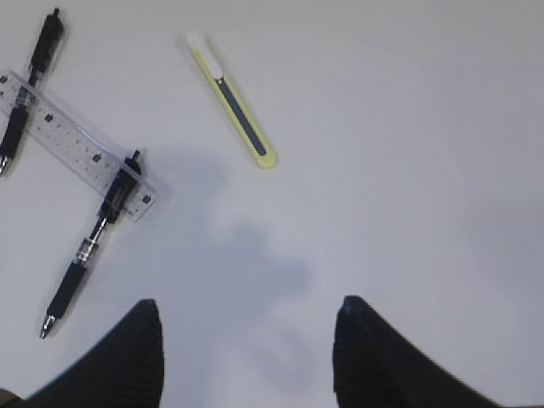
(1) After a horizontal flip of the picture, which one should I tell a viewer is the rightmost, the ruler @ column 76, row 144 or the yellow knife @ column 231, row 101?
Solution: the ruler
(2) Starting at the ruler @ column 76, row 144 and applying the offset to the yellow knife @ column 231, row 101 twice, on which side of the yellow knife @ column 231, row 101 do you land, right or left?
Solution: right
